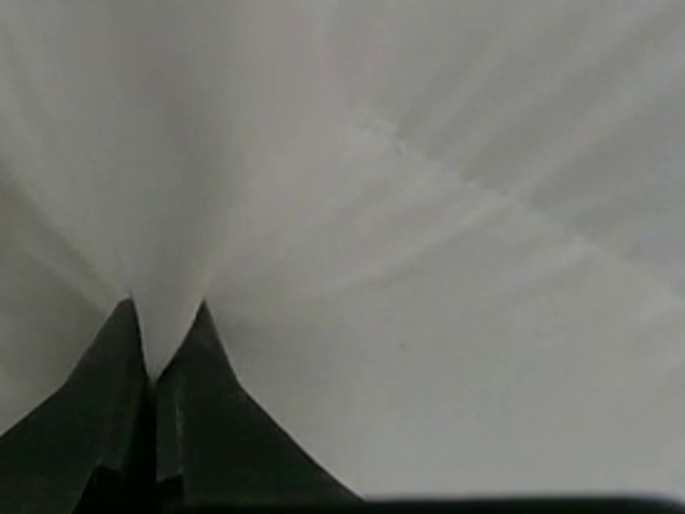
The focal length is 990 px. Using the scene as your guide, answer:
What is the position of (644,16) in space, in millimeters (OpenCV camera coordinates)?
(67, -54, 227)

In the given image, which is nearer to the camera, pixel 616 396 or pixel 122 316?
pixel 122 316

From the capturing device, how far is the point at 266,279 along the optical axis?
0.657 ft

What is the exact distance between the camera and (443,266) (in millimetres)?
223

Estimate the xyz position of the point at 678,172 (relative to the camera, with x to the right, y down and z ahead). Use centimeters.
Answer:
(7.8, -2.0, 24.0)

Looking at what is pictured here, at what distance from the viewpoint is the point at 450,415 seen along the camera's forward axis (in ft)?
0.75

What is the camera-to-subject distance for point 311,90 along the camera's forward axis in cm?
20.2

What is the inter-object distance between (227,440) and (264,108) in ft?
0.38

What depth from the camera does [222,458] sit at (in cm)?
8.6

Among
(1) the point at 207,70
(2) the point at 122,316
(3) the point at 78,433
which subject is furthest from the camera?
(1) the point at 207,70

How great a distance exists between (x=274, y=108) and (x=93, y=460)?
123mm

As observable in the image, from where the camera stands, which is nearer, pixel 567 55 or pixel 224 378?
pixel 224 378

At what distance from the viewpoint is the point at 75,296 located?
0.17 meters

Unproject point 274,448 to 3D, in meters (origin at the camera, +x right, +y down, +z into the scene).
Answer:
(-0.006, 0.017, 0.090)

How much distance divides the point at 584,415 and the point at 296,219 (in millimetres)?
88

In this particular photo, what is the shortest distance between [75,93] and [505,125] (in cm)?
9.7

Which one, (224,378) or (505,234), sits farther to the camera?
(505,234)

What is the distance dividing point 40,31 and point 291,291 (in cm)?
7.3

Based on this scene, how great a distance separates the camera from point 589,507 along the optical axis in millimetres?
35

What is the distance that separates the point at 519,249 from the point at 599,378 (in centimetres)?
3.7

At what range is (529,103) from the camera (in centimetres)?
22.3

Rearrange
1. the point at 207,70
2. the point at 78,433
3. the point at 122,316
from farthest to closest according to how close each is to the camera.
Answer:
the point at 207,70 → the point at 122,316 → the point at 78,433

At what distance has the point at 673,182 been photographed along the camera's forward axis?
0.24 metres
